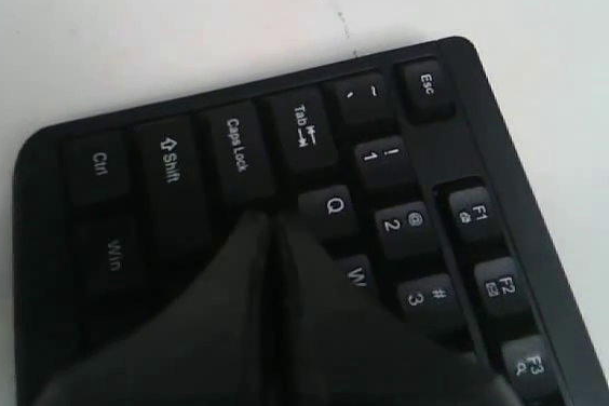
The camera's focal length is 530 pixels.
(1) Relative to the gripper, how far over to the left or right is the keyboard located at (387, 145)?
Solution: Right 0.034 metres.
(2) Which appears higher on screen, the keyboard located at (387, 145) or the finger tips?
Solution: The keyboard located at (387, 145).
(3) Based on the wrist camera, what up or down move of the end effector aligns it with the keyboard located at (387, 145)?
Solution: Up 0.017 metres.
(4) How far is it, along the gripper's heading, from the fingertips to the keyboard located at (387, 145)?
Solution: 0.036 metres.
